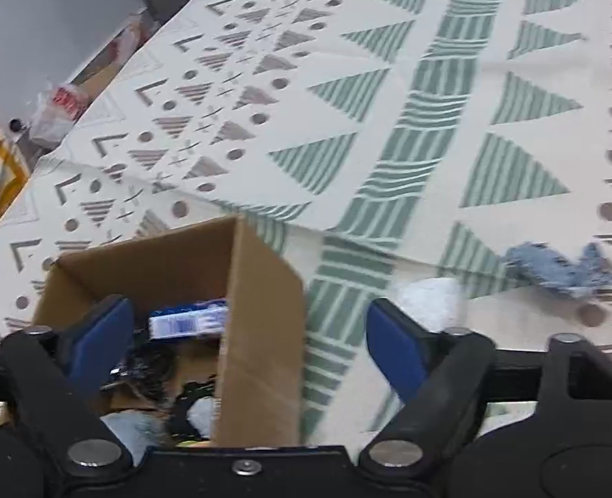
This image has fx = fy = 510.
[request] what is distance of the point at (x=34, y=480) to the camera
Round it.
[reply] 5 cm
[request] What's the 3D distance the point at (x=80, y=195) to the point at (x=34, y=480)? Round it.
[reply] 48 cm
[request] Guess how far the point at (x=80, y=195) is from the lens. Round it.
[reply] 48 cm
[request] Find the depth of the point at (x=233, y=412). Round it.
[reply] 21 cm
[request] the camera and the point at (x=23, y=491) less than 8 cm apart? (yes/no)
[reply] yes
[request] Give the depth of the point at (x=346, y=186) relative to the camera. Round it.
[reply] 39 cm
